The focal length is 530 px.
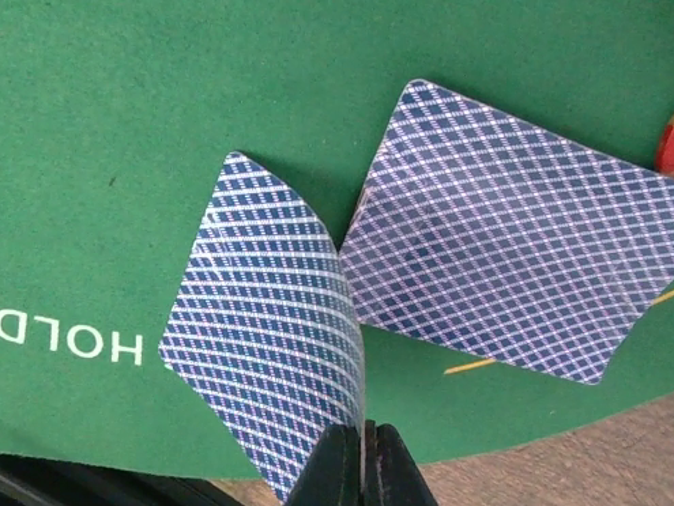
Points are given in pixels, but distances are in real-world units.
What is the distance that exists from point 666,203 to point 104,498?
19.3 centimetres

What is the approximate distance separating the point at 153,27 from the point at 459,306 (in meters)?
0.10

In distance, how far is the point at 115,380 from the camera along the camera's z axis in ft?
0.49

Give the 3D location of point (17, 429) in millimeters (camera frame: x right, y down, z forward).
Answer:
(-94, 52, 157)

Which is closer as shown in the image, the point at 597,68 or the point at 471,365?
the point at 597,68

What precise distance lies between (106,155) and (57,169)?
1.2cm

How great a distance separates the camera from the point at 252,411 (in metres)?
0.13

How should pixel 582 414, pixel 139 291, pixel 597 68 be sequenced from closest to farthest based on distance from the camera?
pixel 597 68, pixel 139 291, pixel 582 414

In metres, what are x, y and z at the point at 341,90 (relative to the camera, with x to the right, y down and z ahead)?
(0.001, -0.035, 0.116)

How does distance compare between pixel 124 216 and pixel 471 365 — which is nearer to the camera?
pixel 124 216

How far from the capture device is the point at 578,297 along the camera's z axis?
0.457 ft

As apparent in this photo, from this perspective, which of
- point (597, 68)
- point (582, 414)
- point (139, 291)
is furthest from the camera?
point (582, 414)

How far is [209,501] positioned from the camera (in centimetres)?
18.3

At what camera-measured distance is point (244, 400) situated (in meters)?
0.13

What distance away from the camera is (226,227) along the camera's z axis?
0.411 feet

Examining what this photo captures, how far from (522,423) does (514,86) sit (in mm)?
103

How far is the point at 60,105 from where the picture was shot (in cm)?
11.5

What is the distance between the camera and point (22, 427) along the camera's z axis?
6.17 inches

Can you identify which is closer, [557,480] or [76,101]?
[76,101]

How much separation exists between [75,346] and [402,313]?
88 mm

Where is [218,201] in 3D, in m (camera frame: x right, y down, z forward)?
(-0.028, -0.012, 0.125)

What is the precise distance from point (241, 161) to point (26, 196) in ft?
0.17

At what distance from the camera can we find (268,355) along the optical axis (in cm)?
12.3
